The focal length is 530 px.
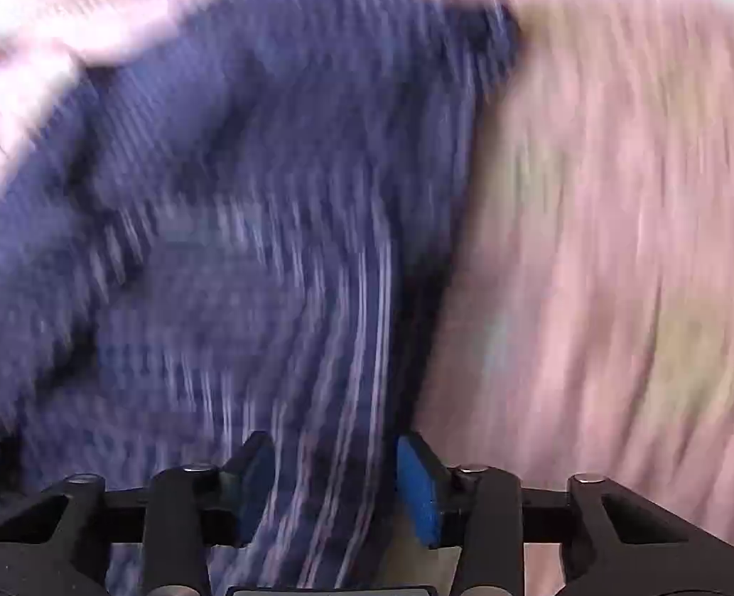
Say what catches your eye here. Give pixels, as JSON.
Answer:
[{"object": "dark checked shirt", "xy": [219, 197]}]

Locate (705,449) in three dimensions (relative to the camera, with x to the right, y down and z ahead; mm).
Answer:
(143, 58, 181)

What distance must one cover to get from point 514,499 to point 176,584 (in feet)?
0.195

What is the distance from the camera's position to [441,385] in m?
0.220

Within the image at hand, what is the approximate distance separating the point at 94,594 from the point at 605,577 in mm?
67

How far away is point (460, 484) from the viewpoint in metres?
0.100

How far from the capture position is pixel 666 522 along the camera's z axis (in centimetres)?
7.0

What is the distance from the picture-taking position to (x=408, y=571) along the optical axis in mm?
169

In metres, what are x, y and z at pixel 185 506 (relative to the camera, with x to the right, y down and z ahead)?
(-0.031, 0.035, 0.080)

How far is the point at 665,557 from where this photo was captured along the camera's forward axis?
2.34 inches

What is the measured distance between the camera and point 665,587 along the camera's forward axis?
2.09 inches

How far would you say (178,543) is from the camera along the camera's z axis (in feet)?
0.225

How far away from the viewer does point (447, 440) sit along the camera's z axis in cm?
20.5
